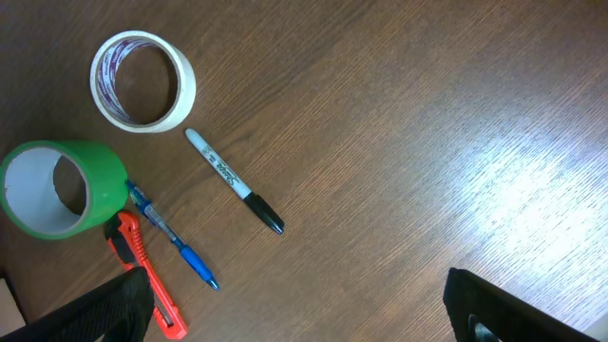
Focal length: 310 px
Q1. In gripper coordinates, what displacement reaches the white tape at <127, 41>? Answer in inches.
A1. Left by 6.4 in, up by 2.5 in and forward by 9.2 in.

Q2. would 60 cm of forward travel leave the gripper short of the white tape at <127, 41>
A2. No.

